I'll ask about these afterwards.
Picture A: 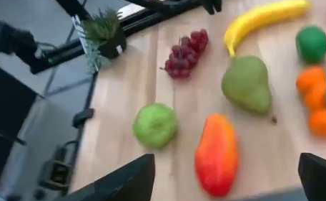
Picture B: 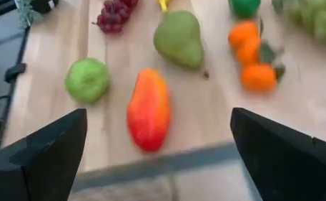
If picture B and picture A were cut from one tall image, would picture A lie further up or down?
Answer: up
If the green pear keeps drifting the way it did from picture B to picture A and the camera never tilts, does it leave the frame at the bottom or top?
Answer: bottom
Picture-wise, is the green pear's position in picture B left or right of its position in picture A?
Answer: left
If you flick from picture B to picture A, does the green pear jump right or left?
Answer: right
